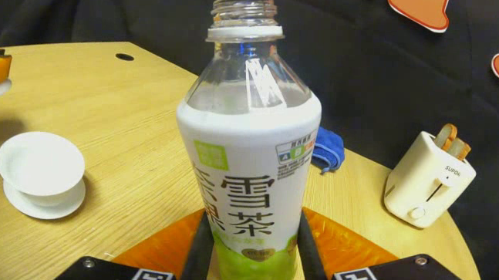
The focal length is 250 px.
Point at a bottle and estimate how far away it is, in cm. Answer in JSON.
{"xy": [247, 108], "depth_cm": 7.8}
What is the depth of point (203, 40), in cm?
58.4
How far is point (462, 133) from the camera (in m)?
0.397
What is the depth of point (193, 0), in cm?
55.2
